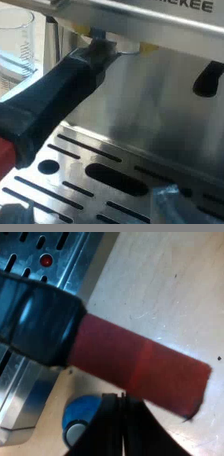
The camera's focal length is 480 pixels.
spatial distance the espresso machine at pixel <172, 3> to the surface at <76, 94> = 7.4 cm
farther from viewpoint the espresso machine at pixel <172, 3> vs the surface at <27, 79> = the surface at <27, 79>
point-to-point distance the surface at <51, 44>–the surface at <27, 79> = 13.0 cm
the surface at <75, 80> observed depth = 25.8 cm
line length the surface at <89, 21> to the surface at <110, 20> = 1.3 cm
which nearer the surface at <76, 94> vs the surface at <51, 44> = the surface at <76, 94>
